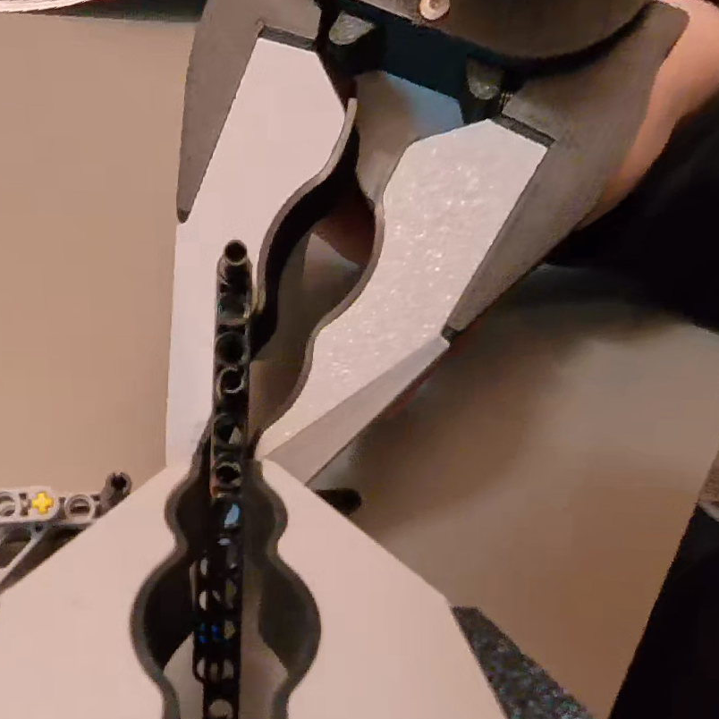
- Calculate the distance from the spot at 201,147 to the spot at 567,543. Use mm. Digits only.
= 156
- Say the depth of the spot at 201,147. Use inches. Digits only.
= 6.6
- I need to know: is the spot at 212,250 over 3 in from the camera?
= Yep.
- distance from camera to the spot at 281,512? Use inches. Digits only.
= 4.5
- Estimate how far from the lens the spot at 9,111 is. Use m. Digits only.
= 0.260
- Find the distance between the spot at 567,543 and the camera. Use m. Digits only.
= 0.231
